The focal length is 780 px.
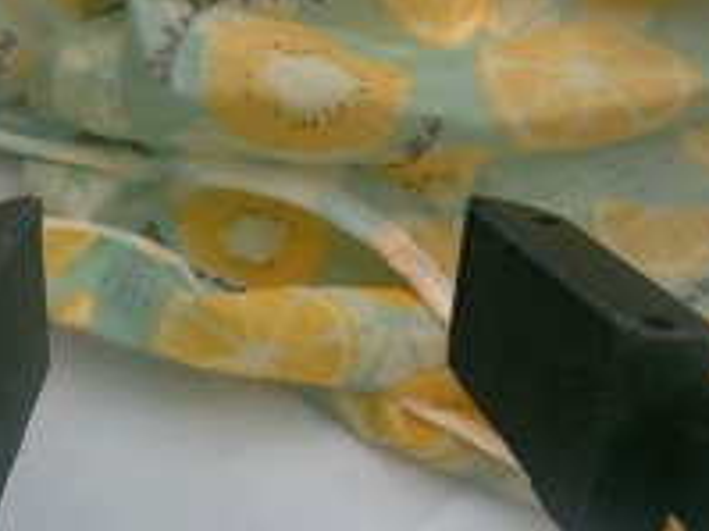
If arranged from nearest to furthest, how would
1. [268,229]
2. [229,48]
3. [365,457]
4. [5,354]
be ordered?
[5,354], [229,48], [365,457], [268,229]

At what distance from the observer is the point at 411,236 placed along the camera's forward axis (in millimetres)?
198

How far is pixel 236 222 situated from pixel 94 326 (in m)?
0.064

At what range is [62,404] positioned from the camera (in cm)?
19.0

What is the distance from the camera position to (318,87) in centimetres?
17.7

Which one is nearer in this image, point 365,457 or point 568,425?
point 568,425

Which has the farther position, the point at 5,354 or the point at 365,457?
the point at 365,457

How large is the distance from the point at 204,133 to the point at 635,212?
10.5cm

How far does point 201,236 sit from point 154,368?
0.140ft

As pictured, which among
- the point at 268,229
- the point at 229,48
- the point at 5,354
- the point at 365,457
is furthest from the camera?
the point at 268,229

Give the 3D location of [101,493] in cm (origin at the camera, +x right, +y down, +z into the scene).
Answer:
(-6.1, 5.6, 17.9)

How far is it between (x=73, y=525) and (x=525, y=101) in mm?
142

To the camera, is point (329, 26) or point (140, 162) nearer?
point (329, 26)

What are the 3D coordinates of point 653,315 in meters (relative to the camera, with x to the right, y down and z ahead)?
(0.030, 0.005, 0.087)

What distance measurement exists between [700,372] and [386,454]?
0.132 metres

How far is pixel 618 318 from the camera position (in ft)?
0.282

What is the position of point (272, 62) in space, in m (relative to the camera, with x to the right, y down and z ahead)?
(-0.019, -0.046, 0.177)

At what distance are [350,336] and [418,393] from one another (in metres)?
0.027

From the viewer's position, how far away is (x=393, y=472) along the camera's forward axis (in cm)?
20.6

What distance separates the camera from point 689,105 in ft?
0.622

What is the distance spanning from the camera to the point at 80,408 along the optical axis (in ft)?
0.626

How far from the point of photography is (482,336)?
0.109 metres

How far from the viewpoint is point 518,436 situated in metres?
0.101
